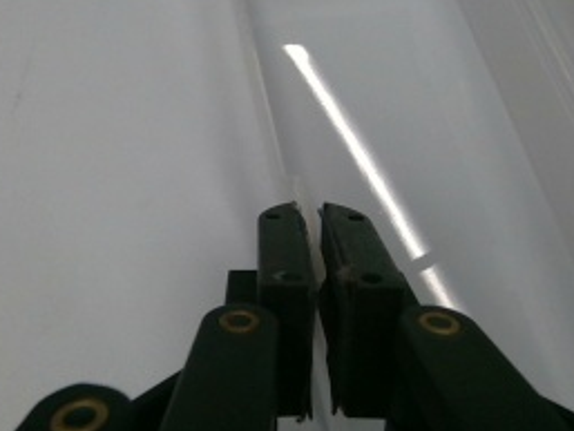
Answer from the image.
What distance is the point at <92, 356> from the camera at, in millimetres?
110

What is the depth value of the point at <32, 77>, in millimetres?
138

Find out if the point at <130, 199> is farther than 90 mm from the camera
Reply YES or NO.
YES

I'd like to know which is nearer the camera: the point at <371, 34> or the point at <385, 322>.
point at <385, 322>

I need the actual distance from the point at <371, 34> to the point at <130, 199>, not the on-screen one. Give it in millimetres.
85

